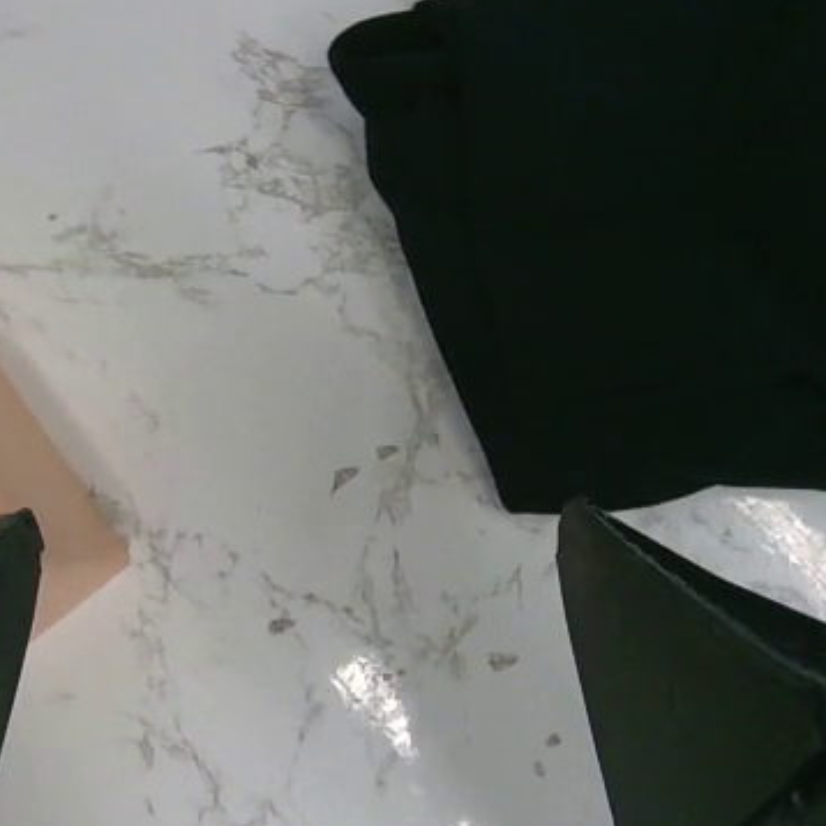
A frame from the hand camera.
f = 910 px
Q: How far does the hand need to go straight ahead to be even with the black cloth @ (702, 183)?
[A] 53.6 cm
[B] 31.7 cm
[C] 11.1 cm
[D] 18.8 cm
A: D
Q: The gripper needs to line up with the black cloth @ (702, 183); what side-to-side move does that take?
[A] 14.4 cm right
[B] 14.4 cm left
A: A
